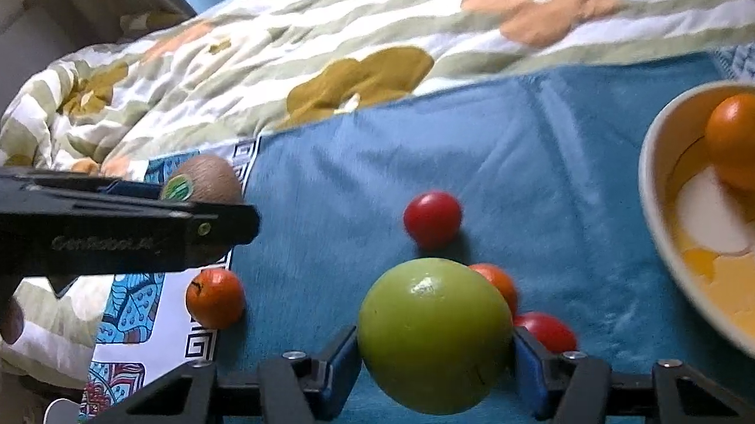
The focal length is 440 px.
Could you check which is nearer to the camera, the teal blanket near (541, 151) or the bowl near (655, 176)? bowl
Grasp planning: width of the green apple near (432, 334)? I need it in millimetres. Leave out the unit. 47
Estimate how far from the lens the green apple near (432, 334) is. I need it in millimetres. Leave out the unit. 117
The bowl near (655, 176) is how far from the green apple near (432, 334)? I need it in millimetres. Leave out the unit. 160
